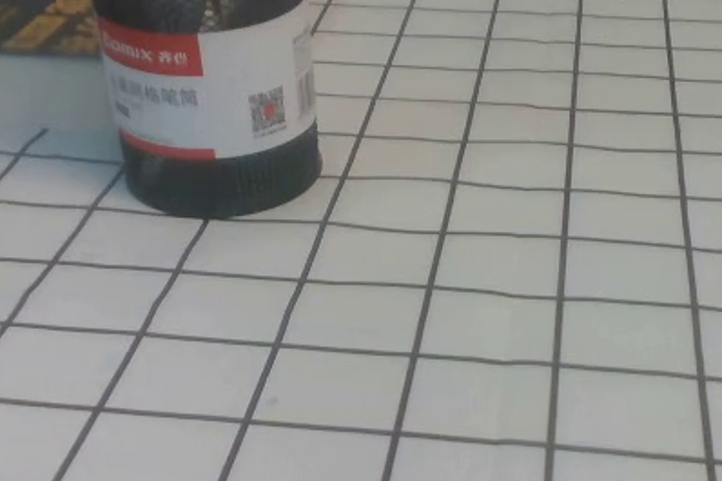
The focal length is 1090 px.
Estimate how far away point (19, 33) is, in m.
0.506
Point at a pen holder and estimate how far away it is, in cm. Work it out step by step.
Pixel: (205, 46)
Opposite edges: (106, 76), (311, 70)
Apparent size = √((311 - 106)² + (76 - 70)²) = 205 px
Real size ≈ 7.8 cm
Distance = focal length × real size / apparent size = 1090 × 7.8 / 205 = 41.5 cm
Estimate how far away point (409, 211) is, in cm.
44.5
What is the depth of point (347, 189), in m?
0.458
